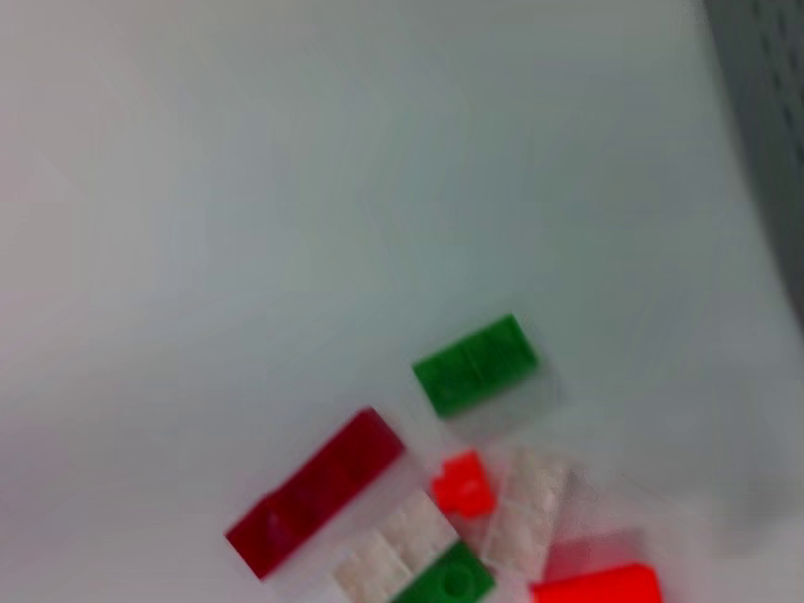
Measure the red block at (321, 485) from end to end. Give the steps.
True span ≈ 5.0 cm
Edge pixels: (242, 557), (388, 426)
Apparent span = √((388 - 242)² + (557 - 426)²) = 196 px
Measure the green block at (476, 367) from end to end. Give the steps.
True span ≈ 3.2 cm
Edge pixels: (426, 393), (527, 341)
Apparent span = √((527 - 426)² + (393 - 341)²) = 114 px
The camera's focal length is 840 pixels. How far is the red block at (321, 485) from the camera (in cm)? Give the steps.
Depth = focal length · true span / apparent span = 840 · 5.0 / 196 = 21.4 cm
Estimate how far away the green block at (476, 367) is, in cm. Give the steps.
Depth = focal length · true span / apparent span = 840 · 3.2 / 114 = 23.6 cm
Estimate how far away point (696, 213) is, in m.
0.254
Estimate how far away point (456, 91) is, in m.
0.260
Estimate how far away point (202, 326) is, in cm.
24.0
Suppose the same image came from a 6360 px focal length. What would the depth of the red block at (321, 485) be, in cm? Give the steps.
Depth = focal length · true span / apparent span = 6360 · 5.0 / 196 = 162.2 cm
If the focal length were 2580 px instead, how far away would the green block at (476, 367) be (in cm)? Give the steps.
Depth = focal length · true span / apparent span = 2580 · 3.2 / 114 = 72.4 cm
